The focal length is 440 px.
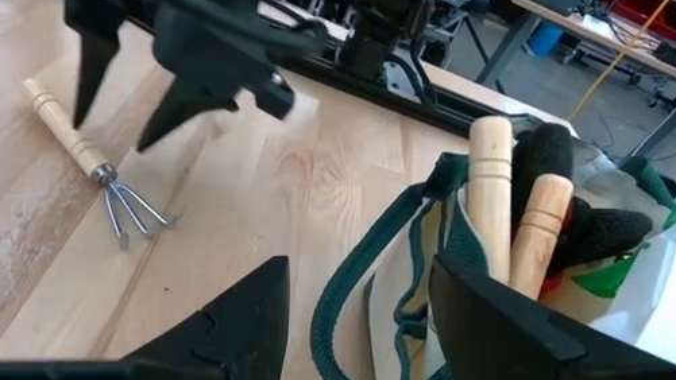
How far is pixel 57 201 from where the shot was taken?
0.262m

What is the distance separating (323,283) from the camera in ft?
0.978

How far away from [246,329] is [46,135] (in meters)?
0.303

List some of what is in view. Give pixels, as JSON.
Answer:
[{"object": "green spray bottle", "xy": [663, 256]}]

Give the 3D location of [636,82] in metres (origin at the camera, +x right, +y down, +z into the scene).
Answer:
(3.069, -1.105, 4.663)

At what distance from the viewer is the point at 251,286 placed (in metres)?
0.084

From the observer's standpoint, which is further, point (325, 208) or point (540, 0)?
point (540, 0)

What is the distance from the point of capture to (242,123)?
0.391 m

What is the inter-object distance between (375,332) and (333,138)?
0.714 feet

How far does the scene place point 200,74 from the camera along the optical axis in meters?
0.215

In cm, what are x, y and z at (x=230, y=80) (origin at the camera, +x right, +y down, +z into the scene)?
(-5.5, -5.6, 22.1)

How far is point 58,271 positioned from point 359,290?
0.187m

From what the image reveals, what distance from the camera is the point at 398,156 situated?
452 millimetres

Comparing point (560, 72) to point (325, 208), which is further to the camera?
point (560, 72)

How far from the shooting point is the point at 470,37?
3.223 metres

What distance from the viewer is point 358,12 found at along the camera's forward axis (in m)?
0.470

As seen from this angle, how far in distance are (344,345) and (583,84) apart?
14.729ft

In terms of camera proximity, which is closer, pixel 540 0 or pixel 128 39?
pixel 128 39
